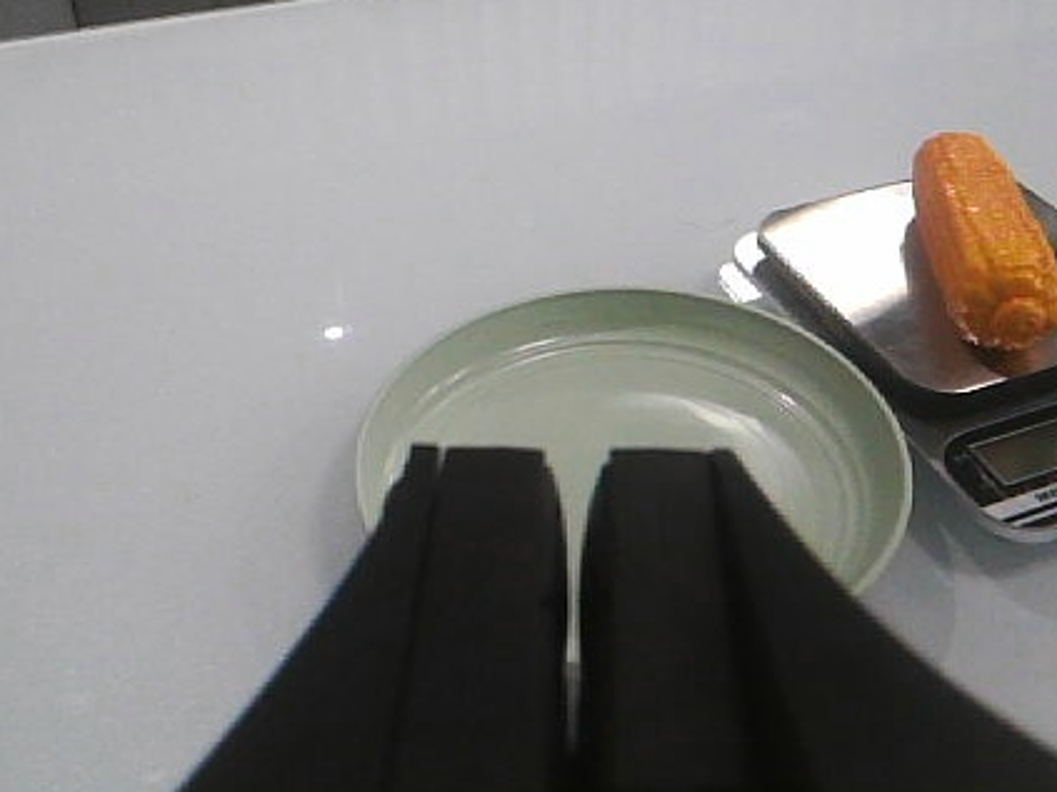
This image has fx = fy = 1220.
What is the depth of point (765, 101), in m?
0.746
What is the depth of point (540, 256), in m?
0.602
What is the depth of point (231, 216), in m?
0.639
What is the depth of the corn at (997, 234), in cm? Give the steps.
Physical size ≈ 4.2 cm
Edge pixels: (930, 260), (1035, 220)
Size in the image = √((1035 - 930)² + (260 - 220)²) = 112 px
Distance = focal length × physical size / size in the image = 1220 × 4.2 / 112 = 45.8 cm
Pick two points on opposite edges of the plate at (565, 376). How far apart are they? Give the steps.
Physical size ≈ 19.7 cm
Edge pixels: (364, 427), (906, 446)
Size in the image = √((906 - 364)² + (446 - 427)²) = 542 px
